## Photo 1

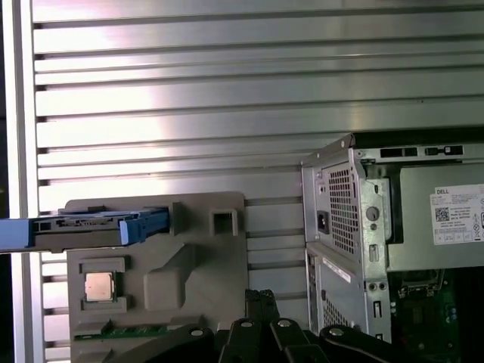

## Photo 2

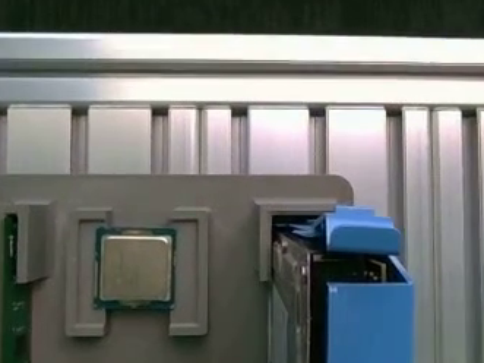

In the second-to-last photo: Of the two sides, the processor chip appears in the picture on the left.
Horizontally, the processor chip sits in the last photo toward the left.
